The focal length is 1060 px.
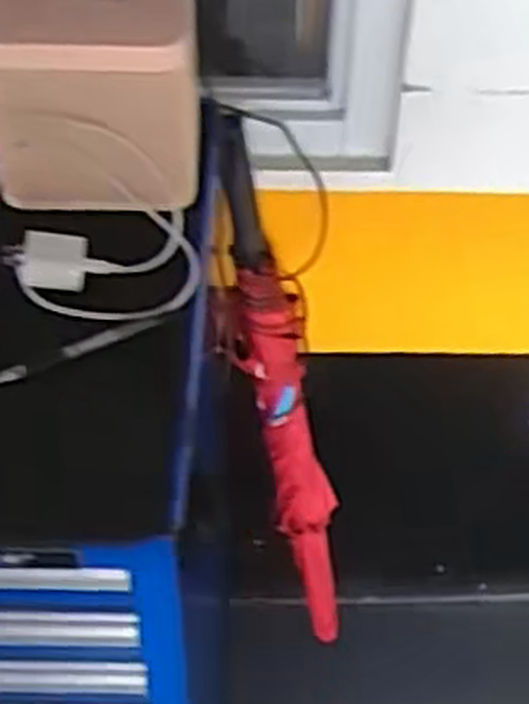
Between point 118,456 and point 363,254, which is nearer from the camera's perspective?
point 118,456

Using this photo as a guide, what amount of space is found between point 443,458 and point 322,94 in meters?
0.56

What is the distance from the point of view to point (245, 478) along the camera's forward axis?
147.5 cm

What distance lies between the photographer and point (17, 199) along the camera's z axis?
2.852 ft

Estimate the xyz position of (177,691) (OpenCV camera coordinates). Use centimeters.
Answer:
(-6.9, 27.2, 85.7)

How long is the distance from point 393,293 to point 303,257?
118mm

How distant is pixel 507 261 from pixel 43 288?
1.837ft

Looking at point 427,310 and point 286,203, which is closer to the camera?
point 286,203

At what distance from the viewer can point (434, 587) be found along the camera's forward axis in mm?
1643

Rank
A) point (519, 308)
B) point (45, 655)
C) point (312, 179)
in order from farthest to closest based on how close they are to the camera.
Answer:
point (519, 308) → point (312, 179) → point (45, 655)

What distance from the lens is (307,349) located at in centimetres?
125.0

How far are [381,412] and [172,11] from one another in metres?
0.67

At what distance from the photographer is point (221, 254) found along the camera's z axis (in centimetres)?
113.4

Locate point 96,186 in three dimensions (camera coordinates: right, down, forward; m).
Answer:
(-0.133, -0.132, 0.843)

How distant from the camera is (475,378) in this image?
4.206 ft

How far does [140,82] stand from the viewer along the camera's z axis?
772 mm

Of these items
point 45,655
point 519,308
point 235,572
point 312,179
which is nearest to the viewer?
point 45,655

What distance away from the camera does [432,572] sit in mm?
1612

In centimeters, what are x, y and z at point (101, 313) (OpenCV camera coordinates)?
(-11.8, -2.8, 77.4)

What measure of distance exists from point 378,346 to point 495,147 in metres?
0.30

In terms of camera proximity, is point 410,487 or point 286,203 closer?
point 286,203

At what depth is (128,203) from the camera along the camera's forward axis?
0.85m

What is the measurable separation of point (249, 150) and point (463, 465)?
587 mm
